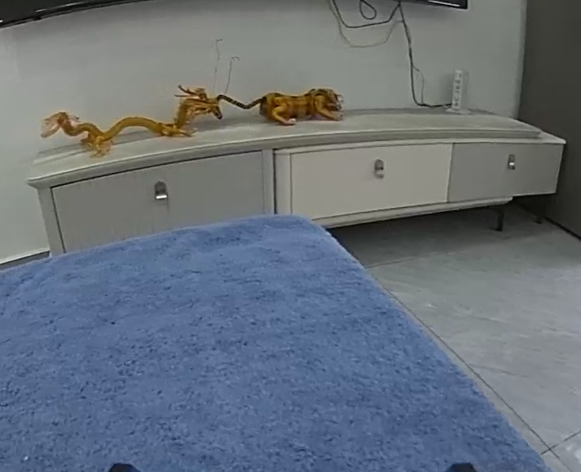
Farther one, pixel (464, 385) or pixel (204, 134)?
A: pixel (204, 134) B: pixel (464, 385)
A: pixel (204, 134)
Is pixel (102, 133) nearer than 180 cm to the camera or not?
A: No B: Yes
B: Yes
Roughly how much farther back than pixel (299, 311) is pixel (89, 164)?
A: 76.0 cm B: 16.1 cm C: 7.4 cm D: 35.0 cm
A: 76.0 cm
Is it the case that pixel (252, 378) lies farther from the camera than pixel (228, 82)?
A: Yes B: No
B: No
